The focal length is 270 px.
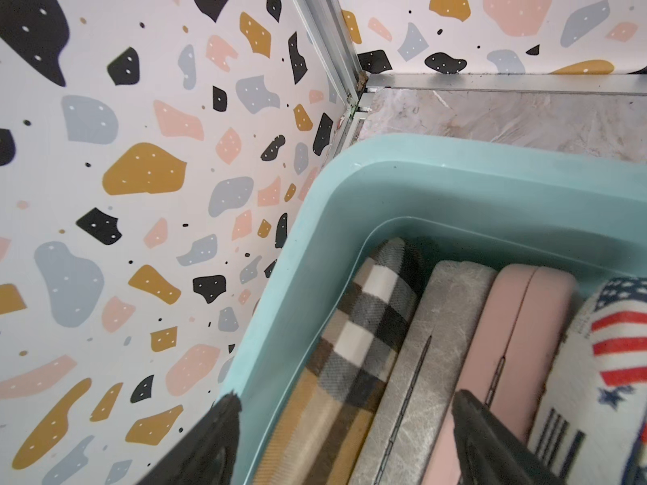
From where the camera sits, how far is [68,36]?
18.7cm

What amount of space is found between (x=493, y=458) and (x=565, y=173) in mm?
86

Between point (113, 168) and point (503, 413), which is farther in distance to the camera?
point (113, 168)

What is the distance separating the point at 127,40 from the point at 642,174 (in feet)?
0.96

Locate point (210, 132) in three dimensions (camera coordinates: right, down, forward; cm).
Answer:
(-10.7, -9.8, 27.4)

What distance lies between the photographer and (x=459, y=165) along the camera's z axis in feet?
0.34

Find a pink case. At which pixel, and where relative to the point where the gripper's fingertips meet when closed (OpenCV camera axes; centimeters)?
(519, 327), offset (7.2, -2.2, 1.0)

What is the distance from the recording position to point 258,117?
0.31 m

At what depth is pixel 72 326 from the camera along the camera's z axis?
226mm

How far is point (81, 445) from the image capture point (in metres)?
0.25

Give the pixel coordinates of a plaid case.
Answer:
(364, 319)

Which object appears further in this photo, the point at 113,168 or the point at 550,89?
the point at 550,89

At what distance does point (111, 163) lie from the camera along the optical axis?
0.722 feet

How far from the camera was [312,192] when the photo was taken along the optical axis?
13.6 cm

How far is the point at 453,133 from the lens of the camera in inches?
11.59

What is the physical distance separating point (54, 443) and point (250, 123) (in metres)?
0.31

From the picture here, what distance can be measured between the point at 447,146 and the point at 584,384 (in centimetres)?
8.8

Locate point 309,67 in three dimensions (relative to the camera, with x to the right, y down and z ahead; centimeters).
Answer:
(-1.7, -20.4, 35.0)

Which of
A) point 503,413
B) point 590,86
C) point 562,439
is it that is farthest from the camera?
point 590,86
